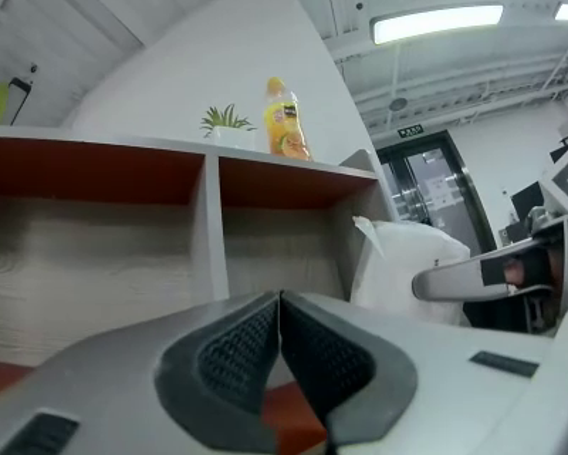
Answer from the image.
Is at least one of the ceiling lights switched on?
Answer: Yes, a ceiling light is switched on.
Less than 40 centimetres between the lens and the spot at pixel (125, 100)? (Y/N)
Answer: N
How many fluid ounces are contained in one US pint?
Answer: 16 US fluid ounces
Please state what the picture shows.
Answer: The picture shows a gripper in front of a shelving unit with a bottle and a green plant on top.
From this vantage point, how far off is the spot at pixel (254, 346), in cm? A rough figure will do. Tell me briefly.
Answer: Along the camera's viewing axis, the spot at pixel (254, 346) is 9 centimetres out.
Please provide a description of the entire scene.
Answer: A dark gripper extends toward a shelving unit with open compartments, on top of which stand a yellow-orange bottle and a small green plant in a white pot. To the right are a white bag-like object and part of some mechanical equipment. A dark-framed door and a white wall are visible in the background.
